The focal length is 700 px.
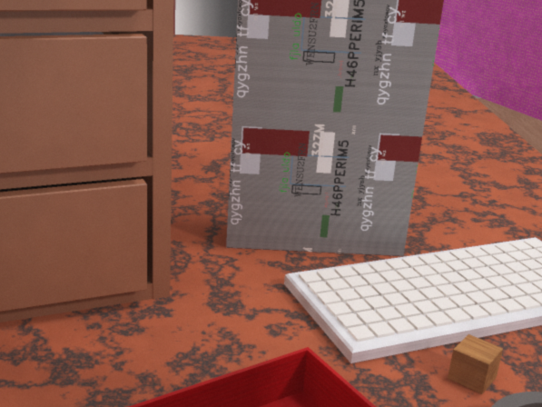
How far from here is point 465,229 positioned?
82.3cm

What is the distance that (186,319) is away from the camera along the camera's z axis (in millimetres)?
608

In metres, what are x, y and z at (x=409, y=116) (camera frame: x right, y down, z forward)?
(0.134, -0.084, 0.687)

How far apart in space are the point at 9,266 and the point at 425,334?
0.343 metres

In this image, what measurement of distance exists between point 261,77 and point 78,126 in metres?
0.201

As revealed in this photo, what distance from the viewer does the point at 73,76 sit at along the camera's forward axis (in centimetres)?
51.7

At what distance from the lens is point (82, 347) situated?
0.560 m

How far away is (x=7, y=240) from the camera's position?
545 mm

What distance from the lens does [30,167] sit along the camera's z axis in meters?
0.530

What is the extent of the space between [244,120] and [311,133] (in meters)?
0.067

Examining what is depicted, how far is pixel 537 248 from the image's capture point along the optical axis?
74.9 cm

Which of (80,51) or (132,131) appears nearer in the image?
(80,51)

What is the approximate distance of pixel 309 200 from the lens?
719 mm

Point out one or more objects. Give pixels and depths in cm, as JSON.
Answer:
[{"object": "cube", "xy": [475, 363], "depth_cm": 53.9}, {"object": "keyboard", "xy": [448, 296], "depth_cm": 64.7}]

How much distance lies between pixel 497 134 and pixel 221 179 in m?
0.525

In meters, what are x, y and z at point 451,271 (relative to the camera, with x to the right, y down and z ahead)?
(0.175, 0.065, 0.690)
